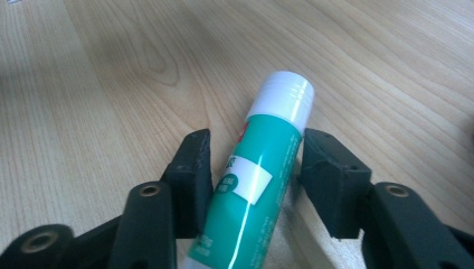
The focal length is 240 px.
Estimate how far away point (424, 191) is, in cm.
10.4
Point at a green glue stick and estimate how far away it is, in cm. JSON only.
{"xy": [230, 244], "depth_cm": 6.7}
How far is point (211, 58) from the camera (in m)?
0.147
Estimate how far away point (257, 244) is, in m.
0.069
